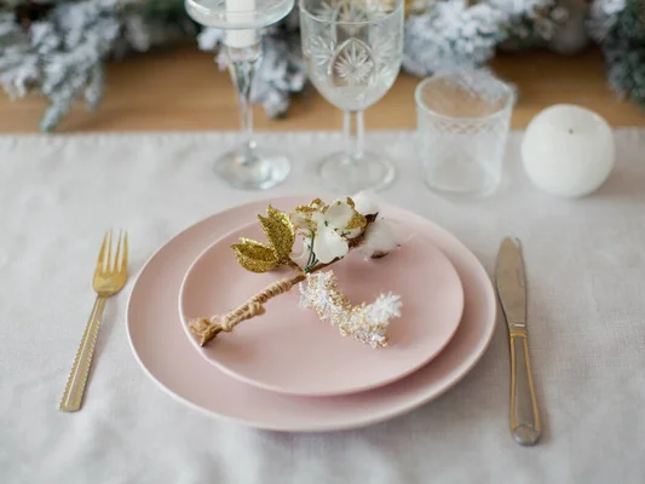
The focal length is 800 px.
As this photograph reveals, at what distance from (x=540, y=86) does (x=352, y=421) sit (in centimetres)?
73

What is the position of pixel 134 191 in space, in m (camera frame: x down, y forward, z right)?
(-0.06, 1.01, -0.24)

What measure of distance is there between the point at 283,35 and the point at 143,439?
71cm

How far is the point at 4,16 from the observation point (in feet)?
3.91

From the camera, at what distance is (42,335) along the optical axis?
2.64 ft

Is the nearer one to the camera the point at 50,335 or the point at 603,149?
the point at 50,335

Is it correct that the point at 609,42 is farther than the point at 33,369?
Yes

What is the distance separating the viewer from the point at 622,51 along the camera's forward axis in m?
1.19

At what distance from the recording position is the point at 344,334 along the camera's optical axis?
2.37 feet

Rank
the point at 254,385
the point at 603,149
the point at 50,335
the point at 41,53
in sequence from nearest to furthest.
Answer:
the point at 254,385 < the point at 50,335 < the point at 603,149 < the point at 41,53

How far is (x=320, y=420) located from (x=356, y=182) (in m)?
0.43

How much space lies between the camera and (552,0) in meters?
1.17

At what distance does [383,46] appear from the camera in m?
0.94

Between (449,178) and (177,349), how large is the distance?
44cm

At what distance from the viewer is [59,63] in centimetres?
115

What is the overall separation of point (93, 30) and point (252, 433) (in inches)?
29.1

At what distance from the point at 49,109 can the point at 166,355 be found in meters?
0.55

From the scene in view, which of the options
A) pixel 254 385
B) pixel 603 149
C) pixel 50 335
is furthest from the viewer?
pixel 603 149

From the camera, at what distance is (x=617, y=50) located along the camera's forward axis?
120 centimetres

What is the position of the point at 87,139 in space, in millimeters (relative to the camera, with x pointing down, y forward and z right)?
(-140, 1099, -321)

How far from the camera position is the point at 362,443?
0.69 meters

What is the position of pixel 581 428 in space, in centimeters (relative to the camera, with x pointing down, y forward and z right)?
(16, 69, 22)

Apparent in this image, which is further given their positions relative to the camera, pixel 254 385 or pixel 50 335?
pixel 50 335
